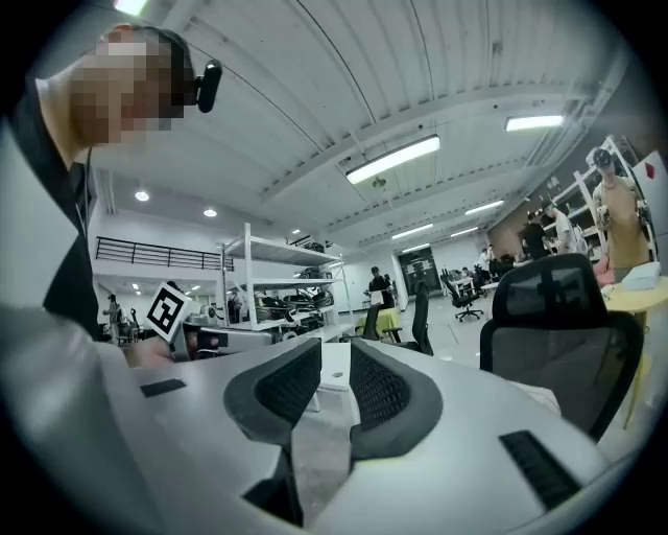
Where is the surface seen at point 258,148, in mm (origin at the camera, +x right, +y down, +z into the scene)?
(-913, -1333, 1525)

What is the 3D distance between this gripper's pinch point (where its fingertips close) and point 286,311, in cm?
167.3

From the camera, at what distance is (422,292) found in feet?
4.630

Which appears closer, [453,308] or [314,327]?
[314,327]

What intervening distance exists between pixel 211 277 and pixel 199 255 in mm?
1127

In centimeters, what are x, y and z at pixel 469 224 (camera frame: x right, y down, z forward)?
(444.6, -123.1, 423.1)

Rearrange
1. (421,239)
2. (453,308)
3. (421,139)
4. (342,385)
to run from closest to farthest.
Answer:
(342,385) → (421,139) → (453,308) → (421,239)

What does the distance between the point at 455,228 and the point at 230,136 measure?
6013 millimetres

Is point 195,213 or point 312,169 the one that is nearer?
point 312,169

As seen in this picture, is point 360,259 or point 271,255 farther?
point 360,259

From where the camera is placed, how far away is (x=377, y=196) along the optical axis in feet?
10.013

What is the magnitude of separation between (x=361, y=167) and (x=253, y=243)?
1519mm

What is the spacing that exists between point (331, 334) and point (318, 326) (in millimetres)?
801

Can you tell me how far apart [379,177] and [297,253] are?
185.7 cm

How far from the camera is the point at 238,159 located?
5.165ft

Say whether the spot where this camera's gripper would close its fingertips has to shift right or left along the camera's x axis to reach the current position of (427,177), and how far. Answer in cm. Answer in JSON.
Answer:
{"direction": "right", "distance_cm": 174.3}

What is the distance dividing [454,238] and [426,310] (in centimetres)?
474.1

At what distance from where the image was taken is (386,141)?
172.0 cm

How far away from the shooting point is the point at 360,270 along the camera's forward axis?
5042mm

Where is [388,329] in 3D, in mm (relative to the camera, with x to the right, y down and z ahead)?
(660, 846, 1796)

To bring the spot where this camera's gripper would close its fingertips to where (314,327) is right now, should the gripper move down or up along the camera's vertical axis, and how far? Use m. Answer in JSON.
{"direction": "down", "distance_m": 1.253}

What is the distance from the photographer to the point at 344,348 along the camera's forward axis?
1147mm

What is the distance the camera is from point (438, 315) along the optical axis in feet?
12.533

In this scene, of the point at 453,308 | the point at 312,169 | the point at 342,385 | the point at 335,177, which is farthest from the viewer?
the point at 453,308

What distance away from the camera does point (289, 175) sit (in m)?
2.040

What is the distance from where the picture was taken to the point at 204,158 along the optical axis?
1358mm

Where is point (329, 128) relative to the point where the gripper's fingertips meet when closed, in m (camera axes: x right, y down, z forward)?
(-0.061, -1.553, 1.354)
